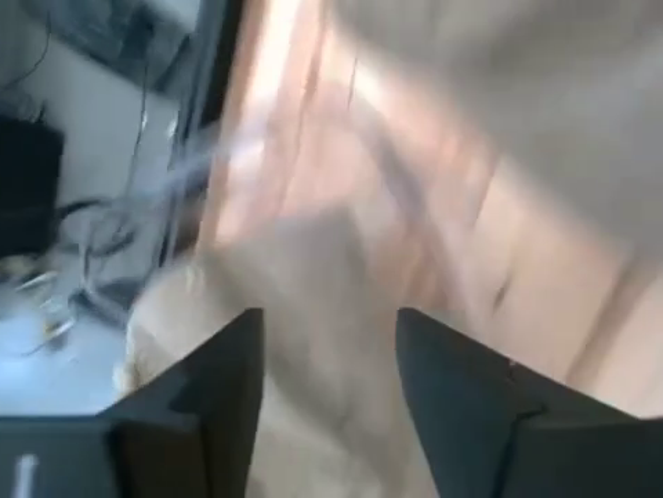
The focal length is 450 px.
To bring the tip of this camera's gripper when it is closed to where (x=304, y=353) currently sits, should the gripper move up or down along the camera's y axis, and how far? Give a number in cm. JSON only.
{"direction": "down", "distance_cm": 4.1}

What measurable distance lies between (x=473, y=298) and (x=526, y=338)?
2.8 cm

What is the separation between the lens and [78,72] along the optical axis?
66.27 inches

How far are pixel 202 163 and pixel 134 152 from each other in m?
1.405

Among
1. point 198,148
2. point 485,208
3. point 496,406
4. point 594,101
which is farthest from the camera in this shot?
point 198,148

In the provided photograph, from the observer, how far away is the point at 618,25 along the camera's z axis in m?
0.182

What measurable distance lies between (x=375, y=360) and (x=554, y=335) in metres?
0.086

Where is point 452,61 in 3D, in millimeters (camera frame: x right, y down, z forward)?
(56, -87, 214)

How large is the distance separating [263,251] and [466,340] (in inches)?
7.83

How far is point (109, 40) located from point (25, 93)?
2.286 ft

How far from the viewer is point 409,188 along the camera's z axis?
227 millimetres

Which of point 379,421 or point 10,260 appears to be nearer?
point 379,421

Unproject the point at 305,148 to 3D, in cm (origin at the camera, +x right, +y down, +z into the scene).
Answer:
(-1.5, -5.8, 25.8)

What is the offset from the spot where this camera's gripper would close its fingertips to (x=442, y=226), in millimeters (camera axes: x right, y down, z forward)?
(52, -31, 110)

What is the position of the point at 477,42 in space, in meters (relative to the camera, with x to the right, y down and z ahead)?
(0.065, -0.093, 0.208)

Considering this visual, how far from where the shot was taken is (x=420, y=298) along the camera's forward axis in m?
0.227

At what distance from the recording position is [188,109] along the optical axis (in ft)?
0.929

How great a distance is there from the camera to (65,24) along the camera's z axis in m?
1.607

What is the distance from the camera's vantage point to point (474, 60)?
209 millimetres

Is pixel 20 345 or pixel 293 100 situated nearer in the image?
pixel 293 100

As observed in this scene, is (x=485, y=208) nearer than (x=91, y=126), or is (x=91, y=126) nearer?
(x=485, y=208)

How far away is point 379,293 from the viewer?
0.781 ft

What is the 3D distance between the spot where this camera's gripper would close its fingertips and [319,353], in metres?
0.153

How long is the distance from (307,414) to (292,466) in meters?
0.040

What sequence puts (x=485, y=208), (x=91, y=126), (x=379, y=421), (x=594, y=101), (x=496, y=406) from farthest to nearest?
(x=91, y=126), (x=379, y=421), (x=485, y=208), (x=594, y=101), (x=496, y=406)

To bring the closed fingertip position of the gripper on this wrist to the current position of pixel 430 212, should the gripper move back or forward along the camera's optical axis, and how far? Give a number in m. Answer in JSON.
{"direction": "forward", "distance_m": 0.113}

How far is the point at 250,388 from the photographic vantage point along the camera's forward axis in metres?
0.084
